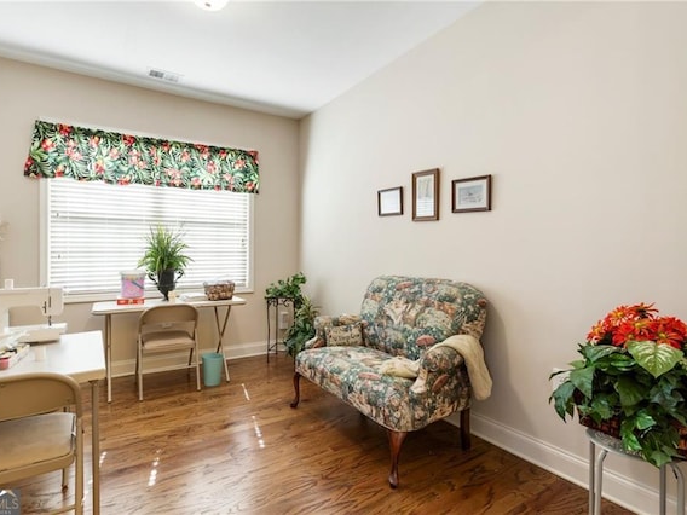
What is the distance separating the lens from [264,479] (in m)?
1.97

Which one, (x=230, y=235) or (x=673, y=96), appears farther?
(x=230, y=235)

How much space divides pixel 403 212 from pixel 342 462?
1840mm

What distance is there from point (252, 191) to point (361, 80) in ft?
5.36

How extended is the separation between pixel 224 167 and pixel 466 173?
256cm

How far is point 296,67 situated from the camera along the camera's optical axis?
3.16 m

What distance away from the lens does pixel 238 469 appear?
2044mm

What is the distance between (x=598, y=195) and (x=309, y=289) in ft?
9.79

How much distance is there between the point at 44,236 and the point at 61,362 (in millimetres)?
2168

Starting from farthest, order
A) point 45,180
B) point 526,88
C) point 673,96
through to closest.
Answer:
point 45,180 > point 526,88 > point 673,96

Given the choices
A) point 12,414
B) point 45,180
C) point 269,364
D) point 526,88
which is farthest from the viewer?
point 269,364

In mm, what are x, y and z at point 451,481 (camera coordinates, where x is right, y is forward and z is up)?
(564, 1981, -1176)

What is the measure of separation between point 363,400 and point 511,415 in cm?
94

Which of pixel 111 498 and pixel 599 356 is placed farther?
pixel 111 498

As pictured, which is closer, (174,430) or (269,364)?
(174,430)

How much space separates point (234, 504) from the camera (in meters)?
1.76

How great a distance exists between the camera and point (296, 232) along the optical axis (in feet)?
14.8

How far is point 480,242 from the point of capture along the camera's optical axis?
96.4 inches

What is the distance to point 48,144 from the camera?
3.08 meters

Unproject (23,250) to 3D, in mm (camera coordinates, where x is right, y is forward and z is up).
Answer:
(-2683, 3034, 55)

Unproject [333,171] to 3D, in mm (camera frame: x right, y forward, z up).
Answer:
(-112, 3870, 896)

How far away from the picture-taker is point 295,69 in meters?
3.20

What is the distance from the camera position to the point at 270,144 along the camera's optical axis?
426 centimetres
